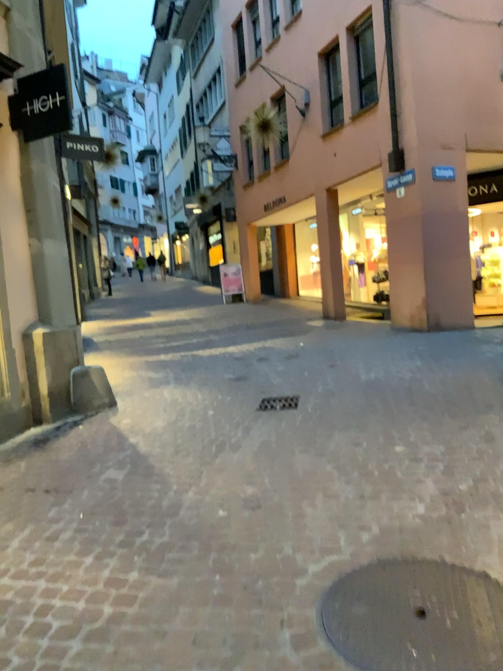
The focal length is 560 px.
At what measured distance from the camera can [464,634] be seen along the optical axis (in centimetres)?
181

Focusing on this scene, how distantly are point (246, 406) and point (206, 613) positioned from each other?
258cm

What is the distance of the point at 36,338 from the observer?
4.87 m

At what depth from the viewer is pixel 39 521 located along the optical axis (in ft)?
9.67

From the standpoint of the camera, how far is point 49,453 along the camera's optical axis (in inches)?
157

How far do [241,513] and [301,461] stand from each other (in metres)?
0.72

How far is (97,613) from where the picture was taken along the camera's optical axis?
84.1 inches

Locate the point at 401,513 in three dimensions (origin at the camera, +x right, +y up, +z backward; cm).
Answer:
(72, -88, -267)

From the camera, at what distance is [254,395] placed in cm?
489

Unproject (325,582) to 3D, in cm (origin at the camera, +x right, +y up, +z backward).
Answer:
(29, -99, -219)

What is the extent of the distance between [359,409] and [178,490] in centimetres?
176

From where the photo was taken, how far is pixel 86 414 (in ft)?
15.6

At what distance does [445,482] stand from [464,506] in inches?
10.9

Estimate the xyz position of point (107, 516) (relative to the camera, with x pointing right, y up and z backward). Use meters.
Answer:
(-0.75, -0.99, -2.94)

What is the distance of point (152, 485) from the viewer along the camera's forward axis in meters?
3.30

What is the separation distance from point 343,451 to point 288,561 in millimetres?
1309

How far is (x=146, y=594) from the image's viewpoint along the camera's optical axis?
223 centimetres
